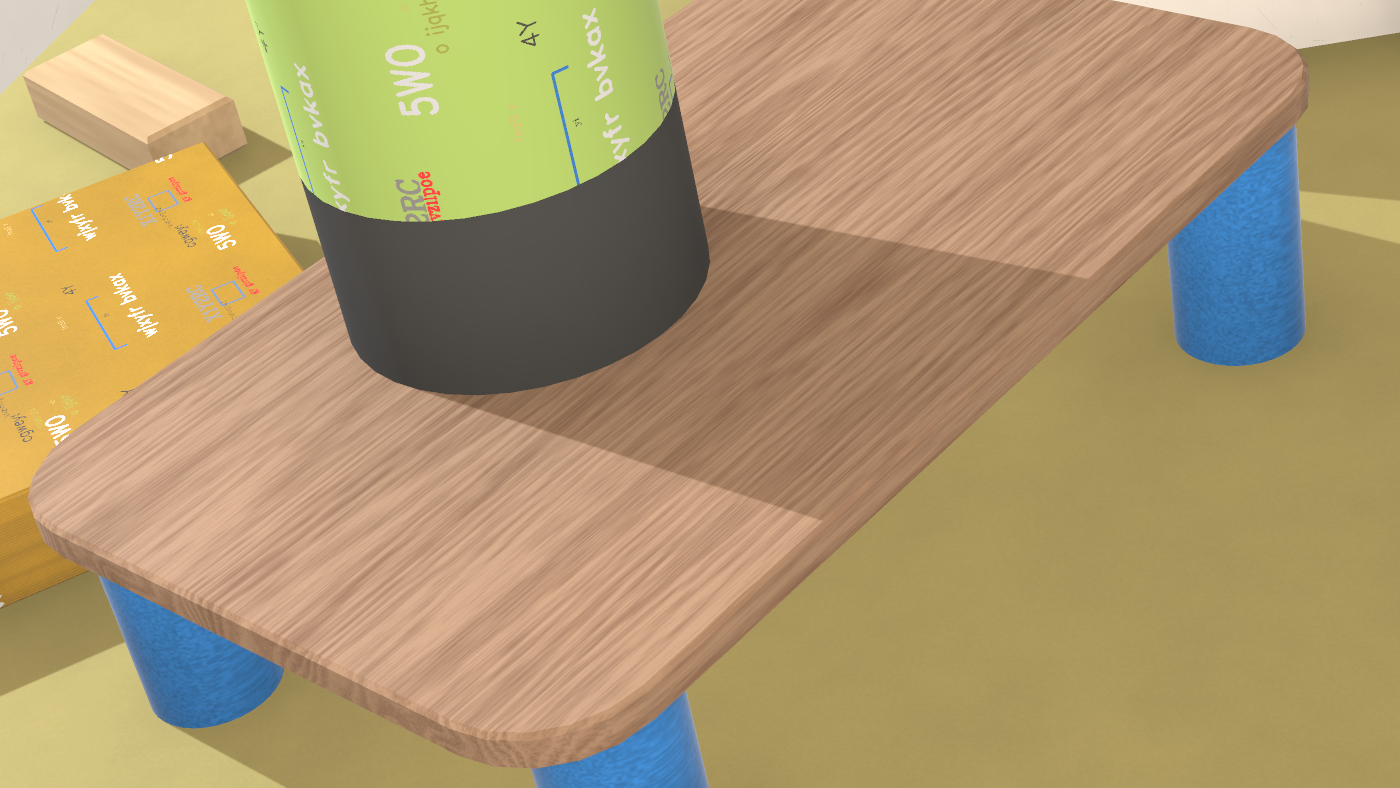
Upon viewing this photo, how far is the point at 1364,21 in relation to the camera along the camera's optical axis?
0.671m

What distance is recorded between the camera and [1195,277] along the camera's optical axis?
55.7cm

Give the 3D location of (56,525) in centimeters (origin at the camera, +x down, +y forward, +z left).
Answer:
(2.5, 48.5, 12.2)

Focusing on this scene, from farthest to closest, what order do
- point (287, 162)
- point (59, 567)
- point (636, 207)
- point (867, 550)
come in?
point (287, 162) > point (59, 567) > point (867, 550) > point (636, 207)

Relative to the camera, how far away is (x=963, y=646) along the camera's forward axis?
506 mm

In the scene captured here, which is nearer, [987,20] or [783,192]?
[783,192]

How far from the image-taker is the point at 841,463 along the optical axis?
0.457 m

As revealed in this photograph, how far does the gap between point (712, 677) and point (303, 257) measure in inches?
8.63

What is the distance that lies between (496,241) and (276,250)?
16.8 cm

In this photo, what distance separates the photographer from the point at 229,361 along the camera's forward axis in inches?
20.55

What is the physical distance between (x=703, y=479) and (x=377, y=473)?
6.4 centimetres

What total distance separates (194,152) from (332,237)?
0.659 ft

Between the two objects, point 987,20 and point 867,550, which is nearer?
point 867,550

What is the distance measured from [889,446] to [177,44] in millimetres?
414

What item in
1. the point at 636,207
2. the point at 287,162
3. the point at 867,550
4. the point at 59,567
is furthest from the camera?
the point at 287,162

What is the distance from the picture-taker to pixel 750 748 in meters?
0.493

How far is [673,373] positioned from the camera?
49.0cm

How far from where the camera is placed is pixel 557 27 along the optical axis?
457 mm

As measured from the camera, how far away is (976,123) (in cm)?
54.7

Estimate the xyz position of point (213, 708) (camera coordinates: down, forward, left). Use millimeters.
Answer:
(65, 524, 100)

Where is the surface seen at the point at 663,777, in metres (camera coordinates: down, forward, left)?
(0.064, 0.429, 0.006)

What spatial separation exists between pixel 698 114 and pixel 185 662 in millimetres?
166
